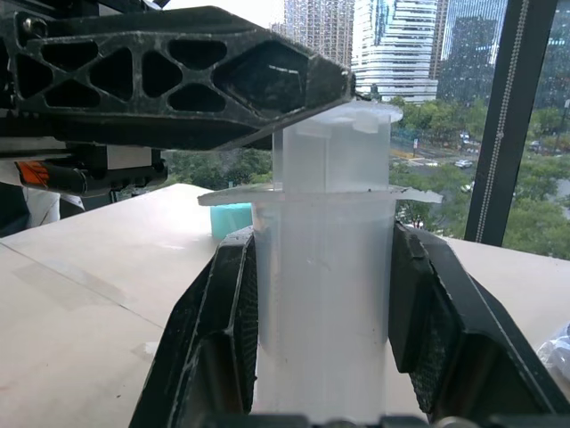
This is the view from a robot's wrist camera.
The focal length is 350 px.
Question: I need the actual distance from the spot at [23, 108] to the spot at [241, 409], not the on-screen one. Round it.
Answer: 7cm

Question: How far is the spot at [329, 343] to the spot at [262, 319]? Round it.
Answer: 2cm

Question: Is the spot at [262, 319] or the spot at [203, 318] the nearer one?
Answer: the spot at [203, 318]

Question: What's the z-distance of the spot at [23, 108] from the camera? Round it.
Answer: 7cm

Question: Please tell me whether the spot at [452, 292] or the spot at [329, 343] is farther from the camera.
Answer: the spot at [329, 343]

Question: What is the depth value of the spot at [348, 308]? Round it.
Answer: 8cm

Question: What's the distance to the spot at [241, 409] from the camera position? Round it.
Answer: 6cm

